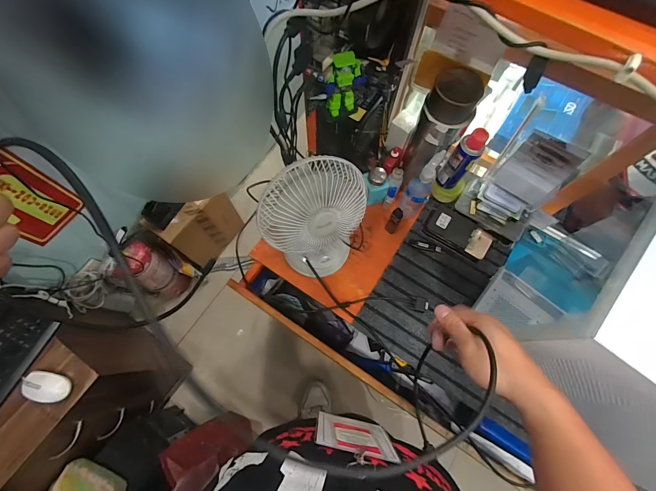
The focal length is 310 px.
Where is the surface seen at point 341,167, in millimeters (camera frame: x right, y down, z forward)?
(23, -130, 520)

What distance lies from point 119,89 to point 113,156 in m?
0.208

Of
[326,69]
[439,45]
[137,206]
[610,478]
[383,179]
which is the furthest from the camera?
[137,206]

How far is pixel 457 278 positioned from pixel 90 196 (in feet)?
3.703

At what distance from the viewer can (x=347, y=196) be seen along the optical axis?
0.551m

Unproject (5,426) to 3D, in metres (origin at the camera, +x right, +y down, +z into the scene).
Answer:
(-0.760, 0.428, 0.742)

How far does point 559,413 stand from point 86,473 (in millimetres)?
1196

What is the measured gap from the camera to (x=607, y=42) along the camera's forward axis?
10.49 inches

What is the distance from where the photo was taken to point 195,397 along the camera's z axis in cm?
141.8

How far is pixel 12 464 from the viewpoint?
71.2 centimetres

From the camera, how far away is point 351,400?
136.4 centimetres

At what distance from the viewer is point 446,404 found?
76.1cm

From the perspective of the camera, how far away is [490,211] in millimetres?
714

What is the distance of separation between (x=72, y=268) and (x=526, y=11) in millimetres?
1338

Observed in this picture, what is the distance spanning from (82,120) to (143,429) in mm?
964

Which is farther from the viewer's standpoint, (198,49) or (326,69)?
(198,49)

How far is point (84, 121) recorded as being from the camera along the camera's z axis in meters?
0.901

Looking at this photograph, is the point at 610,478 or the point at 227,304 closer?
the point at 610,478

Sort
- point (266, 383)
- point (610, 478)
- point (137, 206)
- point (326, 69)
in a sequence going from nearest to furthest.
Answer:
point (610, 478), point (326, 69), point (137, 206), point (266, 383)

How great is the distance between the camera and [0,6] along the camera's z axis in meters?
0.605

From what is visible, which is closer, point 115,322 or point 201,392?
point 115,322

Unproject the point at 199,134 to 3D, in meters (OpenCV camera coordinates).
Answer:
(-0.506, -0.437, 1.237)

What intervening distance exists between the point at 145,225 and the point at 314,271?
84.8 cm
